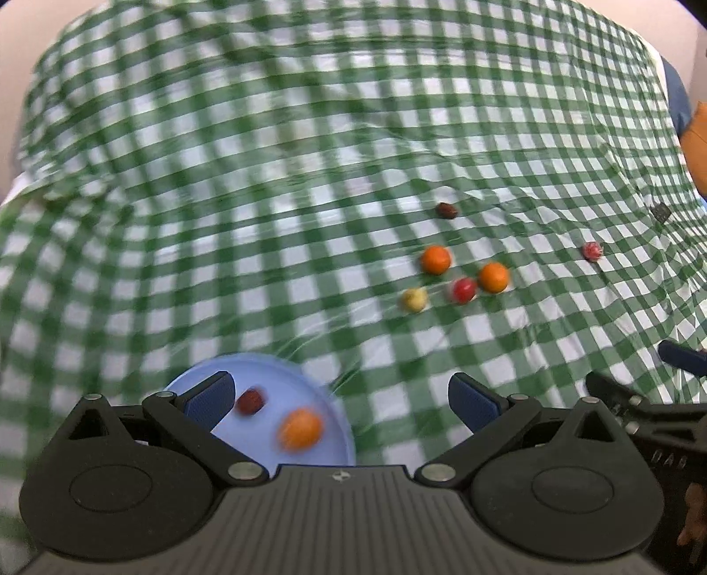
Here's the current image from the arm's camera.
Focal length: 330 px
Query: Need the closer of the spot at pixel column 242, row 386 and the spot at pixel column 260, row 81 to the camera.
Result: spot at pixel column 242, row 386
Query: What's the 3D distance the spot at pixel column 242, row 386 to the spot at pixel column 406, row 53? I need it in mm.
Result: 559
Query: Say the depth of the spot at pixel column 279, row 154. I need it in mm.
Result: 477
Query: What's the depth to the spot at pixel column 406, row 53? I need it in mm.
Result: 443
Query: Given 590 mm, is the spot at pixel column 257, row 435 nearer the camera than that?
Result: Yes
Query: What depth does the camera see the spot at pixel column 515, row 360 at? I need it in mm.
Result: 312
Query: What depth does the camera see the spot at pixel column 98, row 146 at? I need it in mm.
Result: 386
